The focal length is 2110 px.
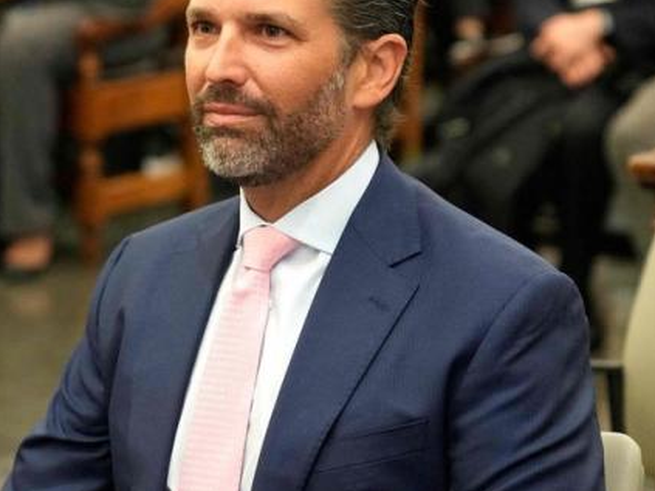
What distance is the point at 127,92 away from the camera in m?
6.55

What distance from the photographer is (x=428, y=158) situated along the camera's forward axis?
19.1 feet

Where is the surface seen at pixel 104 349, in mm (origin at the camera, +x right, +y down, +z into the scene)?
(-237, 111, 2235)

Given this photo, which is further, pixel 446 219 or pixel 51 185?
pixel 51 185

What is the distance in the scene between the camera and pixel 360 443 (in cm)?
202

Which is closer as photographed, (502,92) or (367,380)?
(367,380)

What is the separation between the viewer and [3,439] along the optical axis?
4.72 meters

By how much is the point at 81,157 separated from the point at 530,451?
459 centimetres

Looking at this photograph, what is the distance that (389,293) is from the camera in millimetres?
2070

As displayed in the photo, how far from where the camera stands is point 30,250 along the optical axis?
6.33m

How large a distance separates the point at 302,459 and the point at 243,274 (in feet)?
0.73

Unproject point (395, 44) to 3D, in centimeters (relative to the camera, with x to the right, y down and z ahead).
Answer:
(7, -21, 217)

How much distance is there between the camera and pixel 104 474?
2.24m

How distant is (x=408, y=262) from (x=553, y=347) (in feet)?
0.55

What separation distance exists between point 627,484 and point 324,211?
41 centimetres

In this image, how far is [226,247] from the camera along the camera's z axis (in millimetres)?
2201

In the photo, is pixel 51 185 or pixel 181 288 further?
pixel 51 185

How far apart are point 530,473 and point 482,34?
6069 mm

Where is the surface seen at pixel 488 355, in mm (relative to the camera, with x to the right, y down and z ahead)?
(151, 103, 1998)

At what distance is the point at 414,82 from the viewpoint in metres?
7.27

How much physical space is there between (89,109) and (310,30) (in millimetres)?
4377
